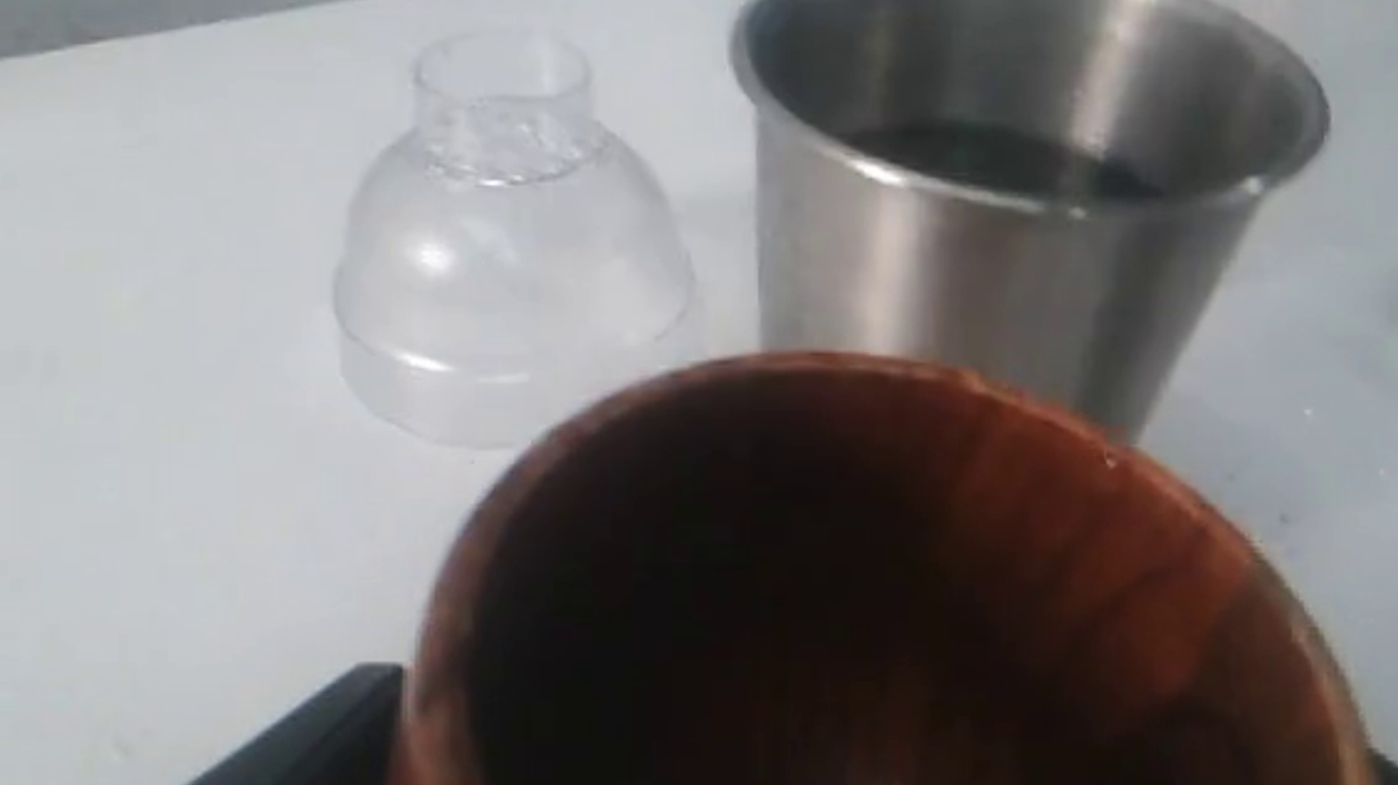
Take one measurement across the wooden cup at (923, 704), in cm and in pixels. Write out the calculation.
Real span ≈ 6.6 cm
Opposite edges: (403, 704), (1352, 704)
Span in the image = 1352 − 403 = 949 px
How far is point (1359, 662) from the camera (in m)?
0.252
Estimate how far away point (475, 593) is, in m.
0.083
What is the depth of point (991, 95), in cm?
22.3
